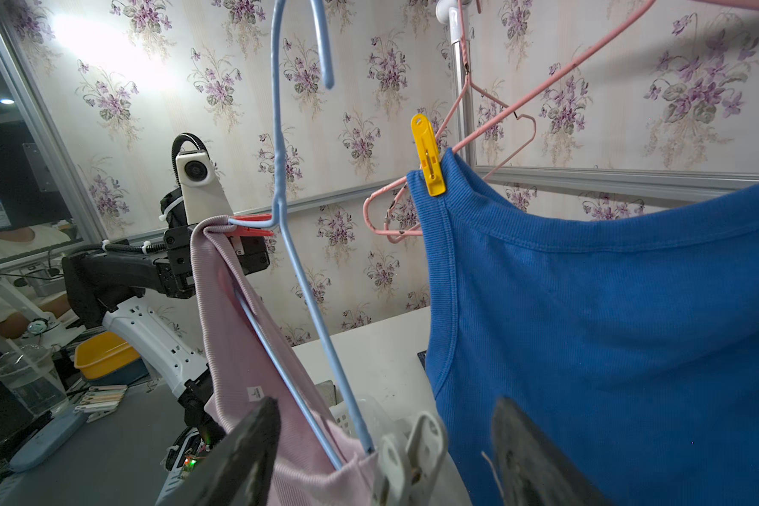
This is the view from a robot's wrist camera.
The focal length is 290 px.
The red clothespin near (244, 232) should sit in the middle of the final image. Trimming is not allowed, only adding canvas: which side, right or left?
Left.
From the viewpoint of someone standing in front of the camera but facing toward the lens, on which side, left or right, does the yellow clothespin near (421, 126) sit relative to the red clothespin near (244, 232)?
Left.
